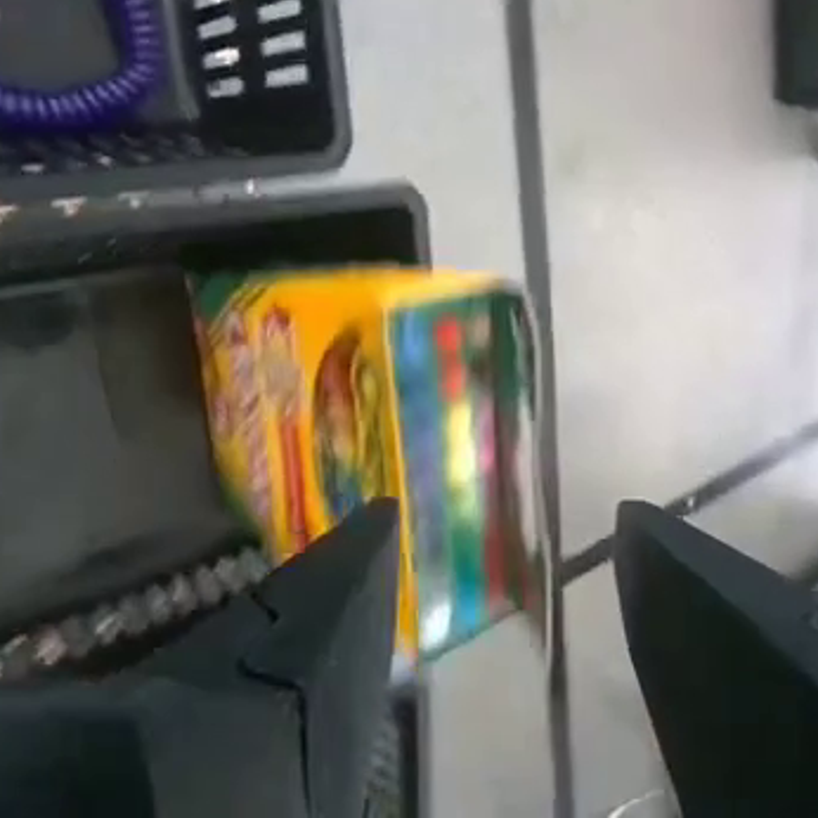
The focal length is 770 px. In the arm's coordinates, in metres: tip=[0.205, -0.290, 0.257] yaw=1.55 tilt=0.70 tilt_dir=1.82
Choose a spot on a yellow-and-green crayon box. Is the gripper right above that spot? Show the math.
Yellow-and-green crayon box: pixel (374, 450)
Going straight down, the gripper lands at: (264, 426)
Gap right in the image: about 0.005 m
Gap up in the image: about 0.001 m
Image right, in the arm's axes = (cos(yaw), sin(yaw)) = (cos(1.55), sin(1.55)) = (0.021, 1.000)
Image up, in the arm's axes = (-sin(yaw), cos(yaw)) = (-1.000, 0.021)
Move = gap right * image right + gap up * image up = 0.005 * (0.021, 1.000) + 0.001 * (-1.000, 0.021) = (-0.001, 0.005) m
Goal = tip + move = (0.205, -0.290) + (-0.001, 0.005) = (0.204, -0.285) m
Distance to move = sqrt((-0.001)^2 + 0.005^2) = 0.005 m
Lined up (within 0.02 m)? 0.005 < 0.02, so yes
